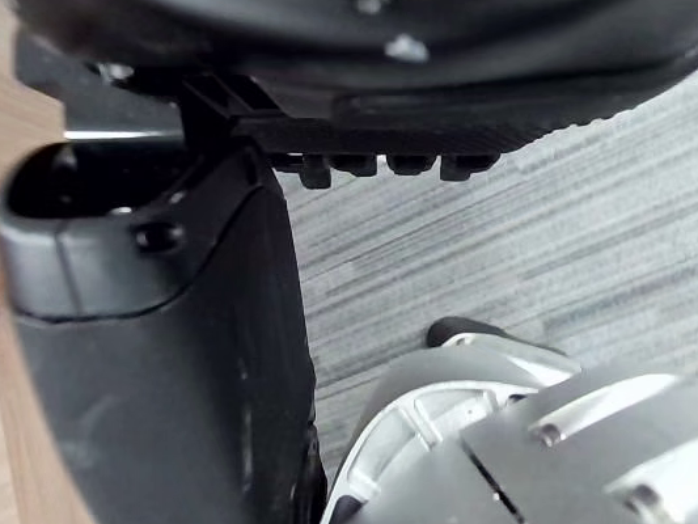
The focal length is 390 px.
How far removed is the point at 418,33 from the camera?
0.041 m

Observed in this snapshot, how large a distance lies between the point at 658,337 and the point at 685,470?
57.0cm

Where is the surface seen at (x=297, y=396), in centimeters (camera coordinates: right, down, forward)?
(-1.1, 2.8, 8.3)

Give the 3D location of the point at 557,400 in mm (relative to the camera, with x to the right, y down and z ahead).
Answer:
(32, 21, 62)

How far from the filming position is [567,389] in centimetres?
6.3

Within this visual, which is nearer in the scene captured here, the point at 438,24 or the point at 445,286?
the point at 438,24

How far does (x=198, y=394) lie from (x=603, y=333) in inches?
22.84

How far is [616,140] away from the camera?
0.517m

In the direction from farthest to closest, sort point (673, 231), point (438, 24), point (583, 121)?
1. point (673, 231)
2. point (583, 121)
3. point (438, 24)

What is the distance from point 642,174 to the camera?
506mm

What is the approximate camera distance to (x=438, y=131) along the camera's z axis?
6.7 cm

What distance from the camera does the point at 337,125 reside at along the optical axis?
0.063 meters

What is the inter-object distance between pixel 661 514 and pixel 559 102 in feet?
0.165

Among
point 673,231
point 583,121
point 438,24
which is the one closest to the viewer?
point 438,24

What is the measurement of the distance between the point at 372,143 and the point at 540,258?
529 mm

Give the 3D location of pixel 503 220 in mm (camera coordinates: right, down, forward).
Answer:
(218, -58, 557)

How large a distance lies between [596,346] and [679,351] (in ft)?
0.294

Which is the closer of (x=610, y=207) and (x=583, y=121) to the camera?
(x=583, y=121)

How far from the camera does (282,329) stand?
75mm

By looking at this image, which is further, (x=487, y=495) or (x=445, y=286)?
(x=445, y=286)

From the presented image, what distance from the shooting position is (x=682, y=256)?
0.489 meters

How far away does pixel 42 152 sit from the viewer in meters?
0.049

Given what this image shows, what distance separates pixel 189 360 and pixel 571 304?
1.874 feet
